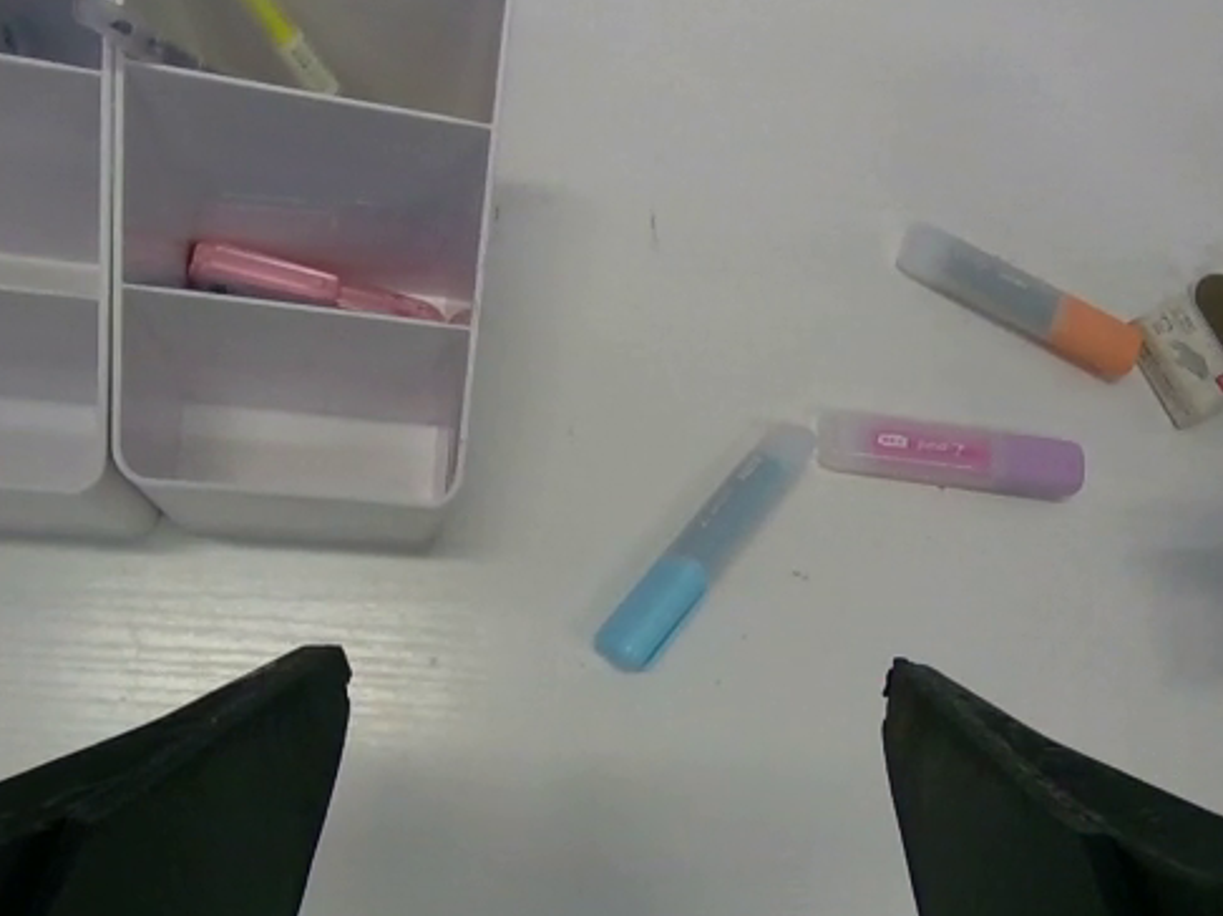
The pink marker at (952,451) is approximately 0.026 meters in width.
Looking at the yellow pen and the blue marker at (700,549), what sits nearer the lens is the yellow pen.
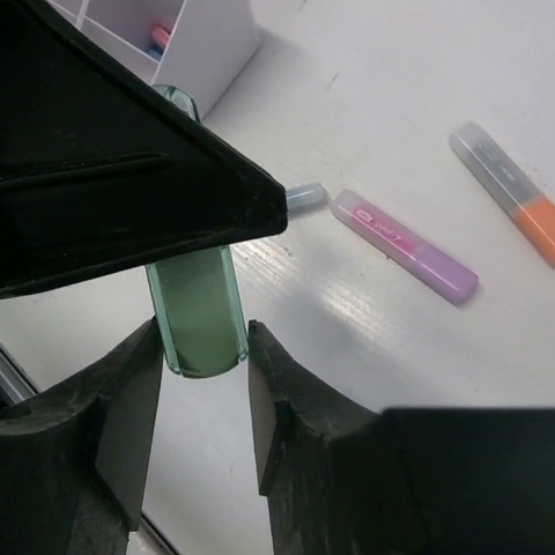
The pink-purple marker at (405,246) is approximately 0.025 meters in width.
Looking at the white four-compartment plastic organizer and the orange-tipped marker at (518,208), what sits nearer the lens is the orange-tipped marker.
